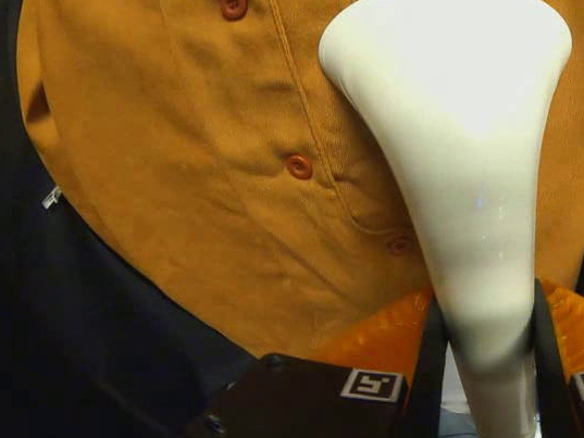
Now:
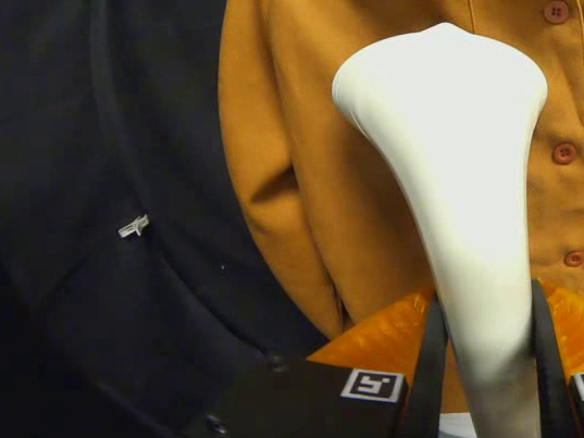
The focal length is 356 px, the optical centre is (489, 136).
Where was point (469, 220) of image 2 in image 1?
moved
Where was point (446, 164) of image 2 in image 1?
moved
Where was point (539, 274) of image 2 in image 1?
[264, 194]
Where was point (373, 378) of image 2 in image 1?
on the gripper
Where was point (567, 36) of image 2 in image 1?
out of view
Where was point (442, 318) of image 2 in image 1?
on the gripper
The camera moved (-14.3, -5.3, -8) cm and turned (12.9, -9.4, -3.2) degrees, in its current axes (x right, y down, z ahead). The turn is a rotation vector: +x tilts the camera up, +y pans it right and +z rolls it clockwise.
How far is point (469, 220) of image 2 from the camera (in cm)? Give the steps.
Match in image 1: it moved, so can't triangulate
Depth by eye ~ 11.6 cm
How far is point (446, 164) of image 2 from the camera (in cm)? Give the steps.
Match in image 1: it moved, so can't triangulate
Depth by eye ~ 11.9 cm
